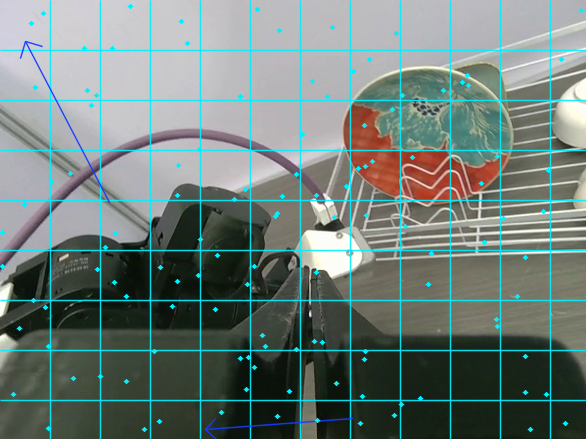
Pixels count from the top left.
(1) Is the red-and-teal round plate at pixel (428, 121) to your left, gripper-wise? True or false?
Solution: false
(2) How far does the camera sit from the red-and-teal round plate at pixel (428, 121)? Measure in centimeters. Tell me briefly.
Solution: Looks like 49.3 cm.
